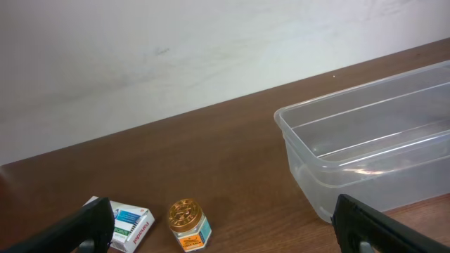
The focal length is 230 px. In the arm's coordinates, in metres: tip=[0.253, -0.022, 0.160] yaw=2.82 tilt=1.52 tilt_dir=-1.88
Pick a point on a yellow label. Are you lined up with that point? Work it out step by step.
Yellow label: at (191, 242)
Where the gripper would land if it went straight down: below the picture
Gap right in the picture ≈ -0.075 m
Gap up in the picture ≈ 0.097 m
Picture right, in the arm's axes = (cos(yaw), sin(yaw)) = (cos(2.82), sin(2.82)) = (-0.949, 0.316)
Picture up, in the arm's axes = (-sin(yaw), cos(yaw)) = (-0.316, -0.949)
Move = gap right · picture right + gap up · picture up = -0.075 · (-0.949, 0.316) + 0.097 · (-0.316, -0.949) = (0.041, -0.116) m
Goal = tip + move = (0.253, -0.022) + (0.041, -0.116) = (0.294, -0.138) m
Length of the move = √(0.041² + (-0.116)²) = 0.123 m
Lined up (within 0.02 m)? 0.123 ≥ 0.02, so no
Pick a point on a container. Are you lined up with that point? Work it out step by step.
Container: at (366, 133)
Where the gripper would land if it went straight down: below the picture
Gap right in the picture ≈ 0.189 m
Gap up in the picture ≈ 0.234 m
Picture right, in the arm's axes = (cos(yaw), sin(yaw)) = (cos(2.82), sin(2.82)) = (-0.949, 0.316)
Picture up, in the arm's axes = (-sin(yaw), cos(yaw)) = (-0.316, -0.949)
Move = gap right · picture right + gap up · picture up = 0.189 · (-0.949, 0.316) + 0.234 · (-0.316, -0.949) = (-0.253, -0.162) m
Goal = tip + move = (0.253, -0.022) + (-0.253, -0.162) = (0.000, -0.184) m
Length of the move = √((-0.253)² + (-0.162)²) = 0.300 m
Lined up (within 0.02 m)? 0.300 ≥ 0.02, so no
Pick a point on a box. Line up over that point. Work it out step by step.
Box: at (133, 217)
Where the gripper would land if it went straight down: below the picture
Gap right in the picture ≈ -0.157 m
Gap up in the picture ≈ 0.139 m
Picture right, in the arm's axes = (cos(yaw), sin(yaw)) = (cos(2.82), sin(2.82)) = (-0.949, 0.316)
Picture up, in the arm's axes = (-sin(yaw), cos(yaw)) = (-0.316, -0.949)
Move = gap right · picture right + gap up · picture up = -0.157 · (-0.949, 0.316) + 0.139 · (-0.316, -0.949) = (0.105, -0.182) m
Goal = tip + move = (0.253, -0.022) + (0.105, -0.182) = (0.358, -0.204) m
Length of the move = √(0.105² + (-0.182)²) = 0.210 m
Lined up before moving (within 0.02 m)? 0.210 ≥ 0.02, so no
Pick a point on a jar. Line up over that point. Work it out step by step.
Jar: at (188, 221)
Where the gripper would land if it went straight down: below the picture
Gap right in the picture ≈ -0.070 m
Gap up in the picture ≈ 0.103 m
Picture right, in the arm's axes = (cos(yaw), sin(yaw)) = (cos(2.82), sin(2.82)) = (-0.949, 0.316)
Picture up, in the arm's axes = (-sin(yaw), cos(yaw)) = (-0.316, -0.949)
Move = gap right · picture right + gap up · picture up = -0.070 · (-0.949, 0.316) + 0.103 · (-0.316, -0.949) = (0.034, -0.120) m
Goal = tip + move = (0.253, -0.022) + (0.034, -0.120) = (0.287, -0.142) m
Length of the move = √(0.034² + (-0.120)²) = 0.125 m
Lined up before moving (within 0.02 m)? 0.125 ≥ 0.02, so no
